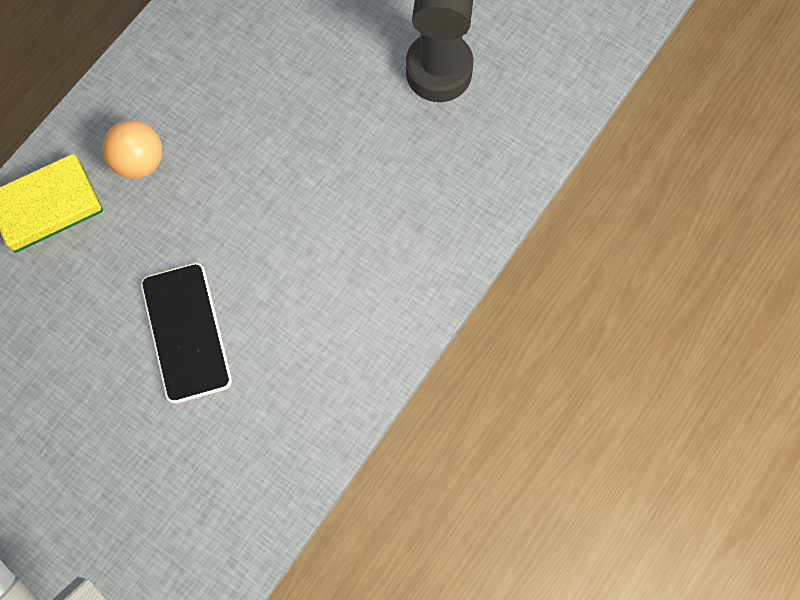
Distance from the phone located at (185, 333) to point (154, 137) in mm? 227 mm
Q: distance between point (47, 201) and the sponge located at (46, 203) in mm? 3 mm
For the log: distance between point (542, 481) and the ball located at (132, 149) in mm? 1111 mm
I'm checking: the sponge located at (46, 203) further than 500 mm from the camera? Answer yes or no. yes
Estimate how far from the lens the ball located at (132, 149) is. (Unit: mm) 1070 mm
